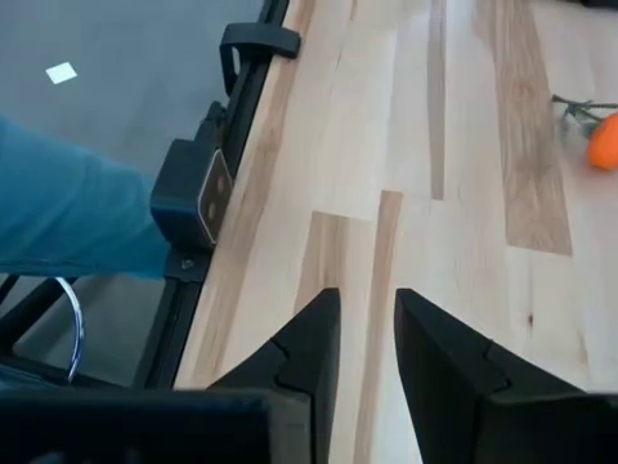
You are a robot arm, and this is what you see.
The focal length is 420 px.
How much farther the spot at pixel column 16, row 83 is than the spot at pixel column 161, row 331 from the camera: 112.4 centimeters.
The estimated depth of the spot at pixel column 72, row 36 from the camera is 146.1 centimeters.
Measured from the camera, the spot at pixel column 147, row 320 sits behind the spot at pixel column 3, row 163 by 55.6 centimeters.
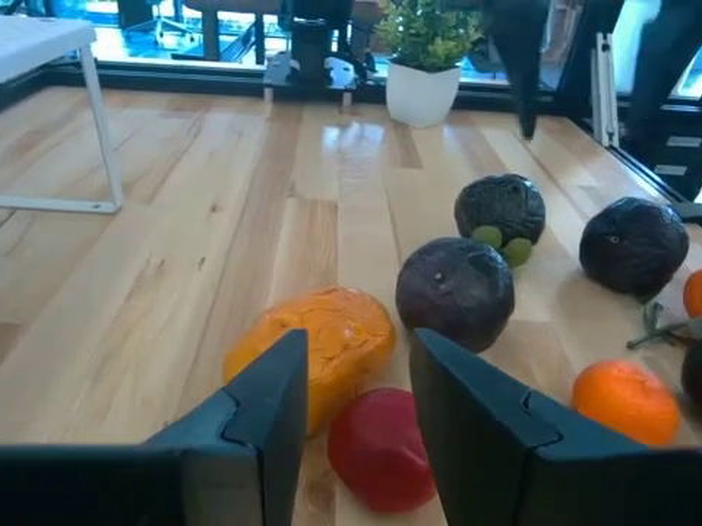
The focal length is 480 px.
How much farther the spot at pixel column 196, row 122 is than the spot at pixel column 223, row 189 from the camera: 14.0 centimeters.
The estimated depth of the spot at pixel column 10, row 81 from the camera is 58.2 centimeters.
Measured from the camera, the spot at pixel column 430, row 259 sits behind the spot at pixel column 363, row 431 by 7.2 centimeters.
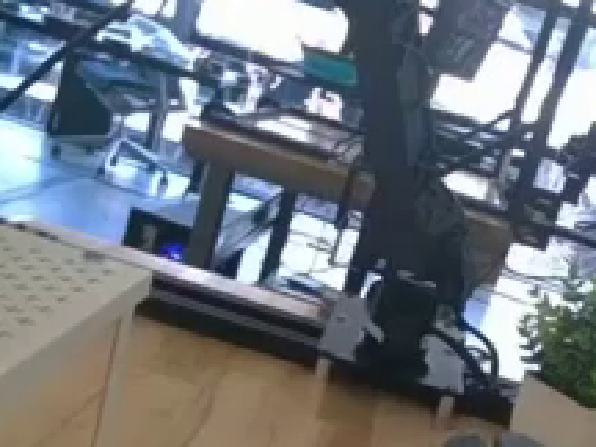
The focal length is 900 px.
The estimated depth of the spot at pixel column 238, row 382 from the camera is 69.3 centimeters.
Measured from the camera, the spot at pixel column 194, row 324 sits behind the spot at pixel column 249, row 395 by 10.6 centimeters.
